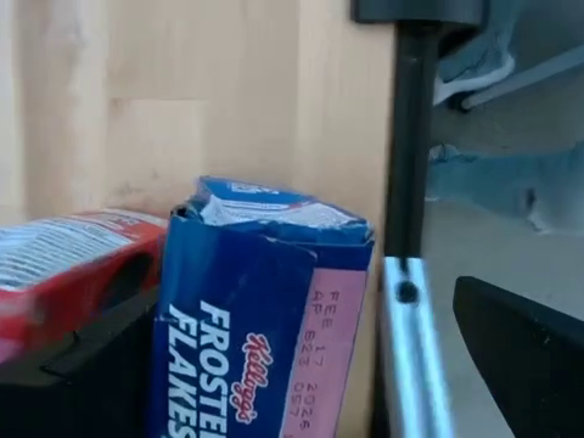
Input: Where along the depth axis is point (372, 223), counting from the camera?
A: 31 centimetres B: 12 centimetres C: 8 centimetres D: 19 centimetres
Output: D
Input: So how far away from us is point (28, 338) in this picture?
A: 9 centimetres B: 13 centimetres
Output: A
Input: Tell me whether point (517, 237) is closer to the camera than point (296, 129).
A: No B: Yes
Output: A
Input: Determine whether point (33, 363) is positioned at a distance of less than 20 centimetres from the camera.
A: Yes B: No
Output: A
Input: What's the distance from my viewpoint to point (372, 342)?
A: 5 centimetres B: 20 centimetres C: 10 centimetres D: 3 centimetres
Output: B
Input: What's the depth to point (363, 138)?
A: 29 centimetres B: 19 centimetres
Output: B
